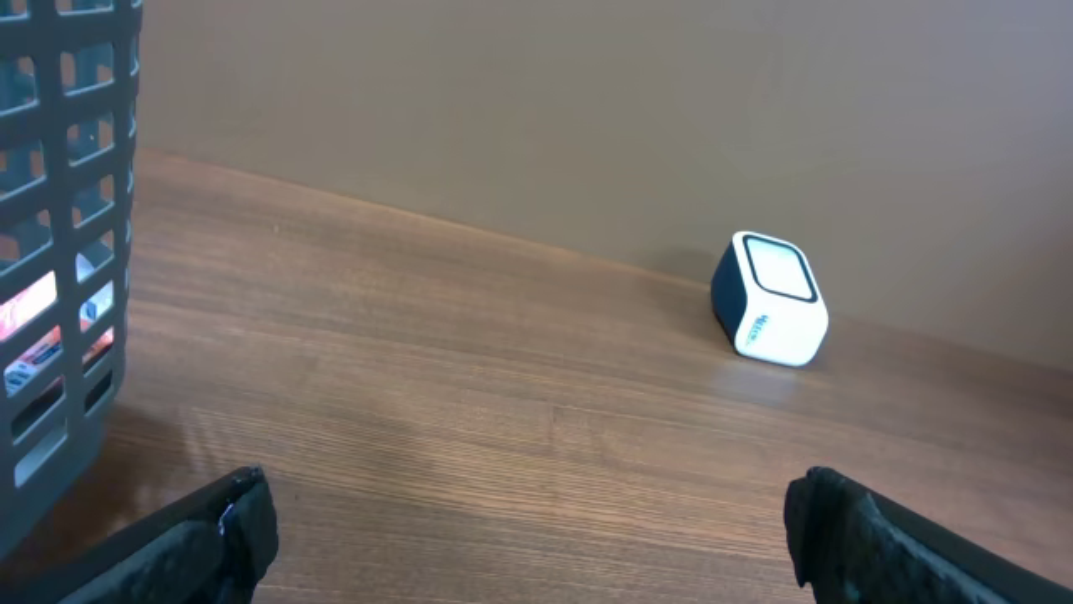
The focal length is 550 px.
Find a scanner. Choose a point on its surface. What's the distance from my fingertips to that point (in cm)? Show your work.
Where the fingertips would meet: pixel (532, 496), depth ~ 9.5 cm
Scanner: pixel (772, 301), depth ~ 51.1 cm
Ahead = object depth - fingertip depth = 51.1 - 9.5 = 41.6 cm
Right of the fingertips ~ 22.1 cm
Down from the fingertips ~ -3.7 cm
Distance = sqrt(ahead**2 + right**2 + down**2) = sqrt(41.6**2 + 22.1**2 + (-3.7)**2) = 47.3 cm
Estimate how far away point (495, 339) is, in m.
0.443
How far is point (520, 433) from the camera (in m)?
0.361
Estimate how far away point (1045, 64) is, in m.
0.544
